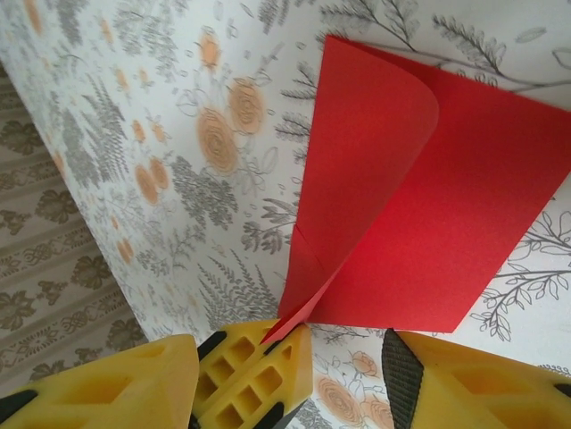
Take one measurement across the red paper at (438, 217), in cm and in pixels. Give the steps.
Physical span ≈ 9.7 cm
Opposite edges: (301, 189), (522, 235)
Span in pixels = √((522 - 301)² + (235 - 189)²) = 226 px
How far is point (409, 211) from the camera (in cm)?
13.7
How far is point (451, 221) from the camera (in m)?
0.13
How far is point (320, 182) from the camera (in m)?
0.17
